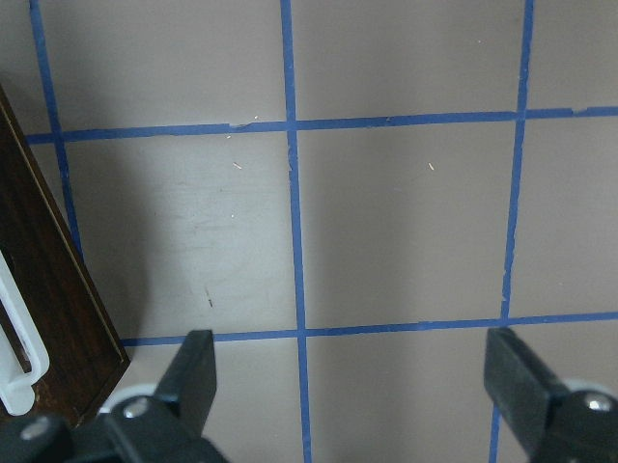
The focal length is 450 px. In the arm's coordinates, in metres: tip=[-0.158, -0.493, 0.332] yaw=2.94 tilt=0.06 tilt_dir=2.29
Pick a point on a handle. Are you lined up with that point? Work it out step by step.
Handle: at (15, 383)
Spot straight below the gripper: (319, 191)
Error right in the picture ≈ -0.239 m
Error up in the picture ≈ -0.118 m
Picture right, in the arm's axes = (cos(yaw), sin(yaw)) = (cos(2.94), sin(2.94)) = (-0.980, 0.200)
Picture up, in the arm's axes = (-sin(yaw), cos(yaw)) = (-0.200, -0.980)
Move = error right · picture right + error up · picture up = -0.239 · (-0.980, 0.200) + (-0.118) · (-0.200, -0.980) = (0.258, 0.068) m
Target = tip + move = (-0.158, -0.493) + (0.258, 0.068) = (0.100, -0.425) m
Distance to move = √(0.258² + 0.068²) = 0.267 m
Lined up (within 0.02 m)? 0.267 ≥ 0.02, so no
